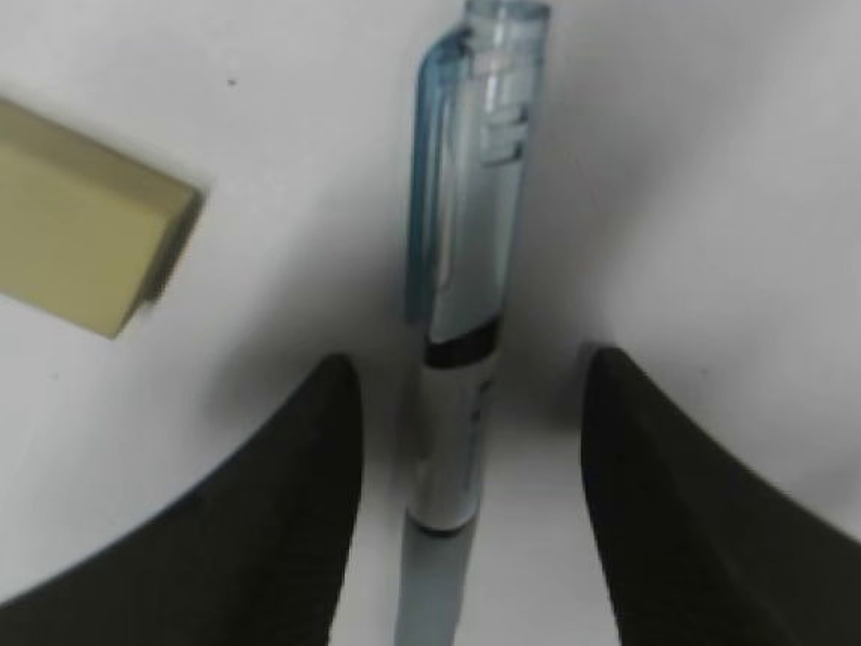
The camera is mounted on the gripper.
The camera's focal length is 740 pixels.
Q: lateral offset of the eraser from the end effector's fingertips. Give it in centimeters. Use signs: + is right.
-4.8
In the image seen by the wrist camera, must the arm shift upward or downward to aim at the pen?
up
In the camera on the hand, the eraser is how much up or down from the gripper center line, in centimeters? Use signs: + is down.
-3.8
